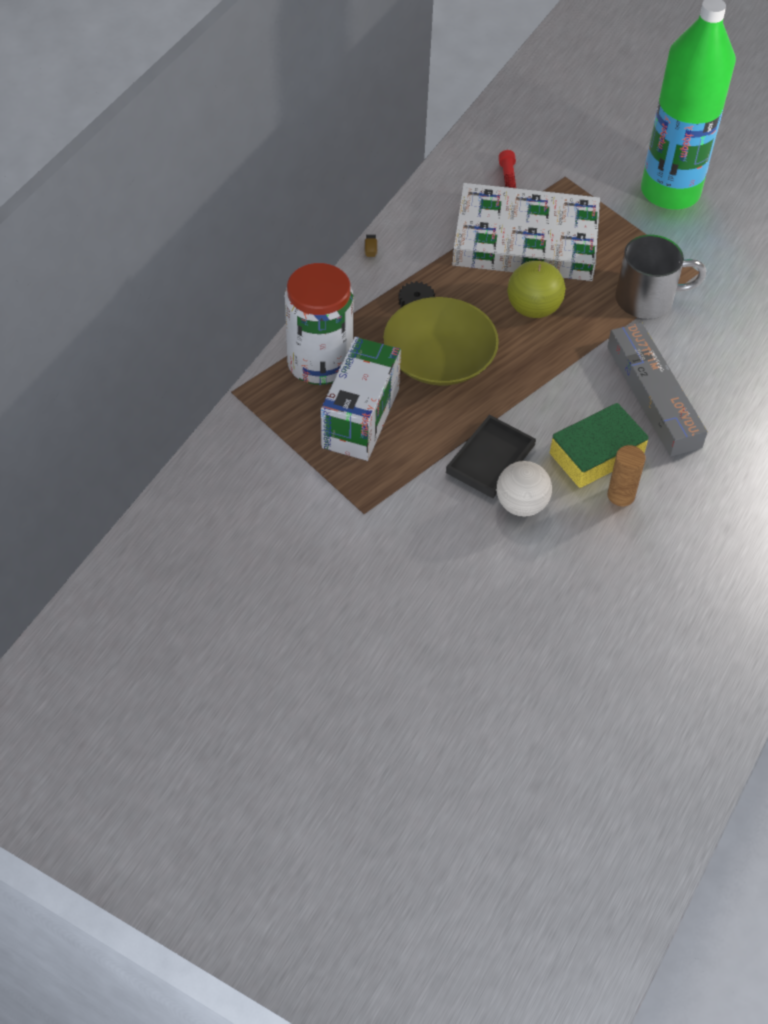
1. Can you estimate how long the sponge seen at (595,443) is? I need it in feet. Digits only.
0.4
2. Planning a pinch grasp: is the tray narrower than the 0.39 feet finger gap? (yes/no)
Yes.
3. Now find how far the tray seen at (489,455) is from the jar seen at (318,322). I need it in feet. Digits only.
0.9
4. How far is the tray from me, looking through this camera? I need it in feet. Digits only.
6.1
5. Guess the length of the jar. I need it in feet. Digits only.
0.5
